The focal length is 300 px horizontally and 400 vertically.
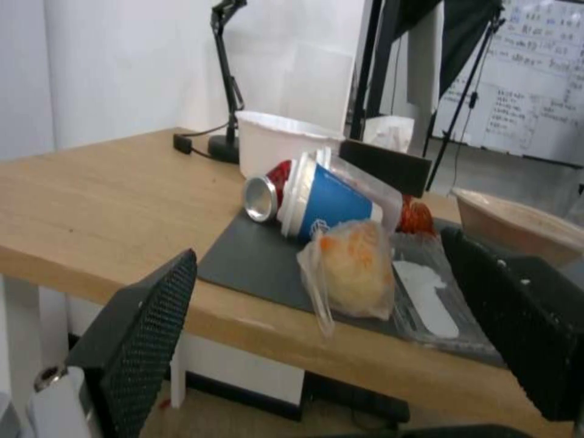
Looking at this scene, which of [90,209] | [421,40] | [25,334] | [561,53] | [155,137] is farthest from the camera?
[561,53]

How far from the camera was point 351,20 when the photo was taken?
74.5cm

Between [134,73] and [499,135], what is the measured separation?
2.661 m

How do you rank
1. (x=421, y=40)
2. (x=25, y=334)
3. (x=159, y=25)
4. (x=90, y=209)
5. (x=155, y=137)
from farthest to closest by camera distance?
(x=421, y=40) → (x=159, y=25) → (x=155, y=137) → (x=25, y=334) → (x=90, y=209)

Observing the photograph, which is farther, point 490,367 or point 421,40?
point 421,40

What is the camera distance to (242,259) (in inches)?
12.38

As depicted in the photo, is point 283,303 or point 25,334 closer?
point 283,303

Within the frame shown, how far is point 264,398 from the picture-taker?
3.481 ft

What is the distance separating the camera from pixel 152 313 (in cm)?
8.5

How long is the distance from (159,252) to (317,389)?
0.950 metres

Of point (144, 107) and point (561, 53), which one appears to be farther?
point (561, 53)

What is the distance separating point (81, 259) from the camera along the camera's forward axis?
0.259 m

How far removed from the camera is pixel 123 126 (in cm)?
88.7

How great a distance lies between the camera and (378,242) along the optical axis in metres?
0.269

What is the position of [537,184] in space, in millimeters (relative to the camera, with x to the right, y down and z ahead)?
(2199, -284, 2647)

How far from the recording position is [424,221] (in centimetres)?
47.8

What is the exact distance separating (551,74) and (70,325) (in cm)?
324.3

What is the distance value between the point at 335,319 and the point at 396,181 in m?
0.524

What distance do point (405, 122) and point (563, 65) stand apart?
2424 millimetres

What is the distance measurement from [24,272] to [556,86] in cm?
314.9

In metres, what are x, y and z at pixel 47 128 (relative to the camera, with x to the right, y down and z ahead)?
(-0.739, -0.221, 0.873)

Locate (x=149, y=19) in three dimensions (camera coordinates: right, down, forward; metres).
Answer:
(-0.396, -0.427, 0.801)

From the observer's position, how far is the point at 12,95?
76.8cm
